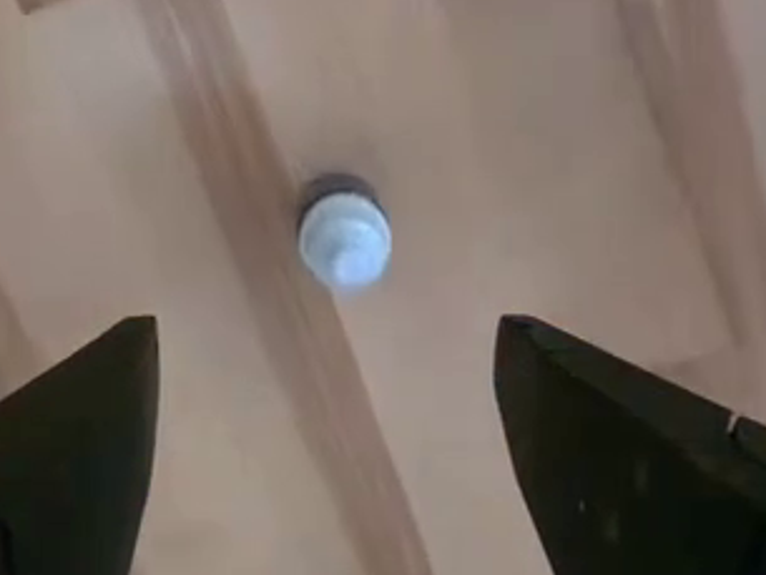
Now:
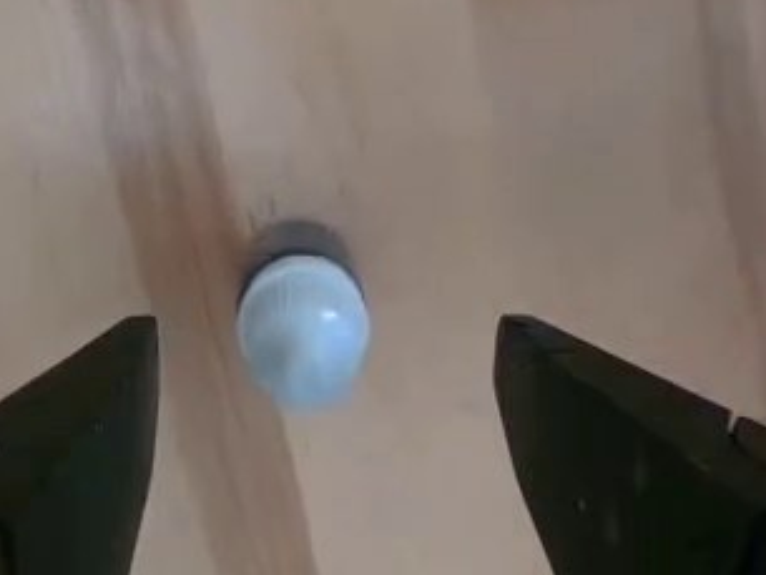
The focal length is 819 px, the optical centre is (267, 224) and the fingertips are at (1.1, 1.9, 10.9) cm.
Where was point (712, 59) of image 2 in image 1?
[625, 12]
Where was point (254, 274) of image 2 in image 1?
[305, 212]
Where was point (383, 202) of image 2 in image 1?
[393, 151]
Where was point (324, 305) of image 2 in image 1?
[357, 226]
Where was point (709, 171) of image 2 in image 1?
[636, 97]
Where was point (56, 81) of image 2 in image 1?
[144, 97]
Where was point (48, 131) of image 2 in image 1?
[143, 134]
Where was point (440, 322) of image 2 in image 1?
[448, 230]
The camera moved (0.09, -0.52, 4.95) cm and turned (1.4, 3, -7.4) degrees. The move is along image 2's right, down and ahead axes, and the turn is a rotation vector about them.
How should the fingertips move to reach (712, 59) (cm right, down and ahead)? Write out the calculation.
Same point in image 1: (625, 12)
Lens distortion: small
With the camera's turn undone = (625, 12) rotated by (-1.4, -3, 7.4) degrees = (596, 81)
Shift in x = 596 - 712 = -116 px
Pixels from centre = 596 - 267 = 329 px
Depth = (focal length * move right - pixels from centre * move ahead) / shift = (819 * 0.09 - 329 * 4.95) / (-116) = (73.71 - 1628.55) / (-116) = -1554.84 / (-116) = 13.4 cm
Right of the camera = (x - centre x) * depth / focal length = (712 - 267) * 13.4 / 819 = 7.3 cm
Down from the camera = (y - centre y) * depth / focal length = (59 - 224) * 13.4 / 819 = -2.7 cm
From the fingertips = (right, down, depth) - fingertips = (7.3, -2.7, 13.4) - (1.1, 1.9, 10.9) = (6.2, -4.6, 2.5) cm
If I closed now, would that point be between the fingertips? no
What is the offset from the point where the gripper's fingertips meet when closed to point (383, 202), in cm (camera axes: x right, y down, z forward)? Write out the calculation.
Same point in image 1: (393, 151)
Lens distortion: small
With the camera's turn undone = (393, 151) rotated by (-1.4, -3, 7.4) degrees = (356, 185)
Shift in x = 356 - 383 = -27 px
Pixels from centre = 356 - 267 = 89 px
Depth = (focal length * move right - pixels from centre * move ahead) / shift = (819 * 0.09 - 89 * 4.95) / (-27) = (73.71 - 440.55) / (-27) = -366.84 / (-27) = 13.6 cm
Right of the camera = (x - centre x) * depth / focal length = (383 - 267) * 13.6 / 819 = 1.9 cm
Down from the camera = (y - centre y) * depth / focal length = (202 - 224) * 13.6 / 819 = -0.4 cm
From the fingertips = (right, down, depth) - fingertips = (1.9, -0.4, 13.6) - (1.1, 1.9, 10.9) = (0.8, -2.3, 2.7) cm
If I closed now, would that point be between the fingertips? no
